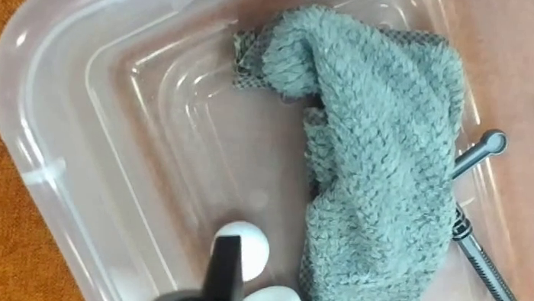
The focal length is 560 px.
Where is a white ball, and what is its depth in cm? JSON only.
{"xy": [254, 246], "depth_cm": 34.9}
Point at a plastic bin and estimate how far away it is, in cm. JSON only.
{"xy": [156, 153], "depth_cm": 33.0}
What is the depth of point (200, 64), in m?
0.325
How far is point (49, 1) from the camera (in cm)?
17.6
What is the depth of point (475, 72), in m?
0.355
